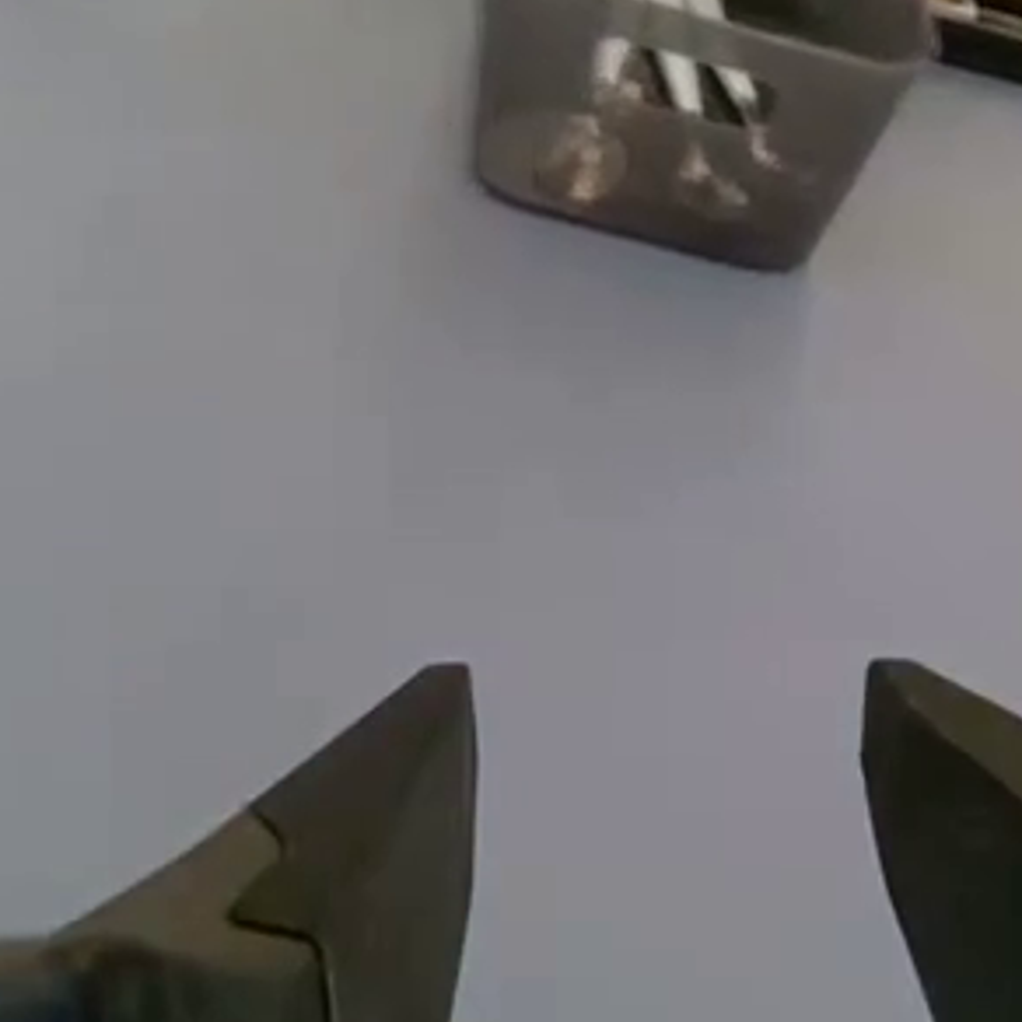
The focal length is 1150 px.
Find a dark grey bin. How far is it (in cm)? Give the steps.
Location: (715, 187)
Opposite edges: (477, 91), (904, 91)
Size in the image = 904 - 477 = 427 px
True size: about 12.7 cm
Distance = focal length * true size / size in the image = 1150 * 12.7 / 427 = 34.2 cm
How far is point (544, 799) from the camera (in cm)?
25.2
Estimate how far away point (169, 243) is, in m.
0.343
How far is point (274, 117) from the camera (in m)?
0.393
